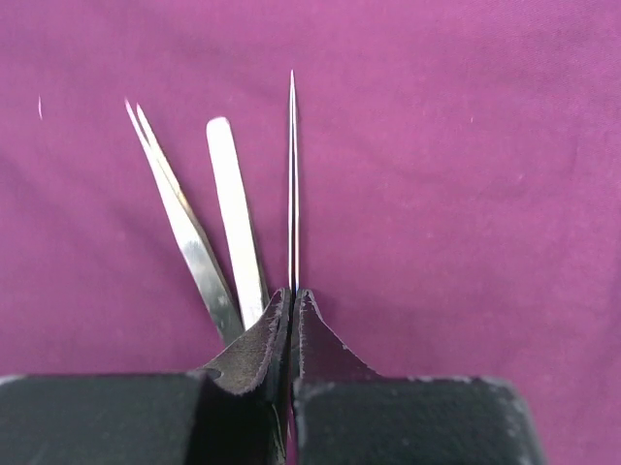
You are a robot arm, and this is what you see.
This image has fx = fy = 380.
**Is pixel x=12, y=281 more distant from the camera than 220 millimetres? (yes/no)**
no

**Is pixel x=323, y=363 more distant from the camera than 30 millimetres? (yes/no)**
yes

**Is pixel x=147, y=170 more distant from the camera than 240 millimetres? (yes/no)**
no

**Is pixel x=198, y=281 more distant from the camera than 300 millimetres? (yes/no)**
no

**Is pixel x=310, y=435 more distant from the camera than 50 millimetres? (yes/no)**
no

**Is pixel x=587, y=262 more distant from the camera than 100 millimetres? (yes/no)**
yes

